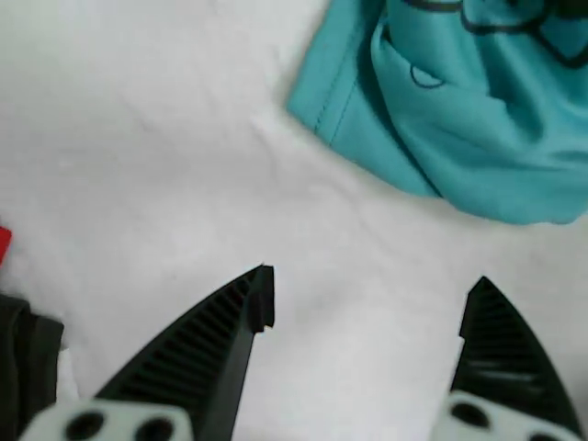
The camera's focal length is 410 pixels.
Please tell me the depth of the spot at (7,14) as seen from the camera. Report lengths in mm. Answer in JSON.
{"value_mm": 137}
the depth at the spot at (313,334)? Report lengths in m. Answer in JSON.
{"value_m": 0.197}
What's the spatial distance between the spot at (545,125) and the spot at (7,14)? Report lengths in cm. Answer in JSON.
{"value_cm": 17.7}
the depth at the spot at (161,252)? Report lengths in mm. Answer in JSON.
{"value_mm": 177}
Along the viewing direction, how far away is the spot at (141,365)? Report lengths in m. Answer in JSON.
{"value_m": 0.088}
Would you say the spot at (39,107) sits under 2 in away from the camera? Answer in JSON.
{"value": false}
